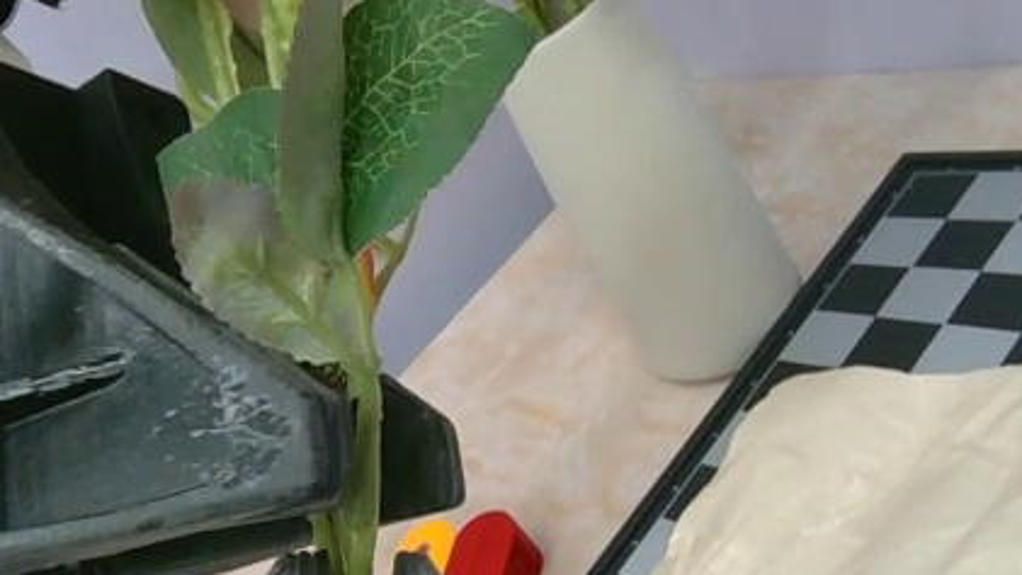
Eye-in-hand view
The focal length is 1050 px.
Give your best guess for how wide the white vase is. I need it in meters. Number only. 0.087
How far is the chessboard @ <1013, 255> from the white vase @ <627, 146>, in meters? Number only. 0.189
Could you estimate how far the white vase is from the camera, in meters? Number only. 0.502
